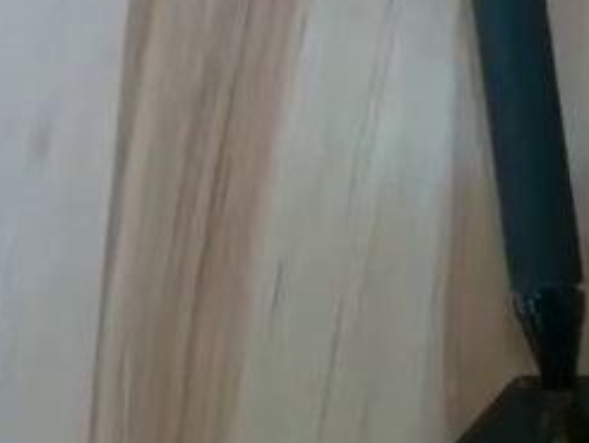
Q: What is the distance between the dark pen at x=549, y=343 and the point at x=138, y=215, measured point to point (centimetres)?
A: 5.5
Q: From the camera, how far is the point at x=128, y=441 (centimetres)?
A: 10.6
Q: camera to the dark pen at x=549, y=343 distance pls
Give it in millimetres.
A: 95
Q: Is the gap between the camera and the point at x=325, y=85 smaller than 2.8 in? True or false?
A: false
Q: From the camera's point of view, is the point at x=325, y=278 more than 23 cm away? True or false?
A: false
